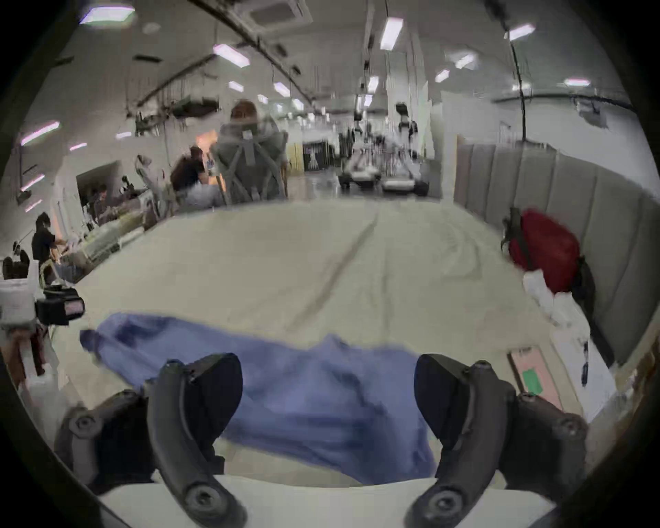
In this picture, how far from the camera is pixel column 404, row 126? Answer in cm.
215.9 centimeters.

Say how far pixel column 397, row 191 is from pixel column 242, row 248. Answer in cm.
263.4 centimeters.

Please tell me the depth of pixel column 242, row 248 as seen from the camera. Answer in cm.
56.1 centimeters.

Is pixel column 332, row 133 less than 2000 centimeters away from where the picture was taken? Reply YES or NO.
YES.

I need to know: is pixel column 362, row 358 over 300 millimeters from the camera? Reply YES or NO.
NO.

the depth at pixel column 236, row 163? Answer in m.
1.062 meters.

